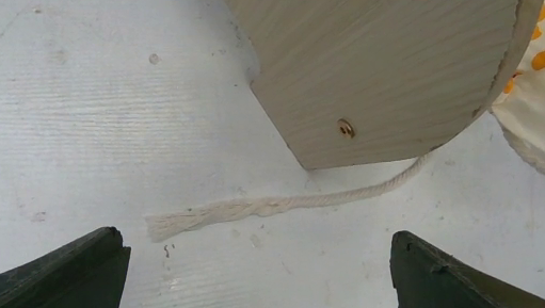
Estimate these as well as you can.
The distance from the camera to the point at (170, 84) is 319mm.
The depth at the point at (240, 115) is 332mm.
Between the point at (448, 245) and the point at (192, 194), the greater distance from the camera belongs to the point at (448, 245).
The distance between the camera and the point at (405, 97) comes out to 187mm.
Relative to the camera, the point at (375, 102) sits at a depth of 207mm.
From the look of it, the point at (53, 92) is 298mm from the camera.
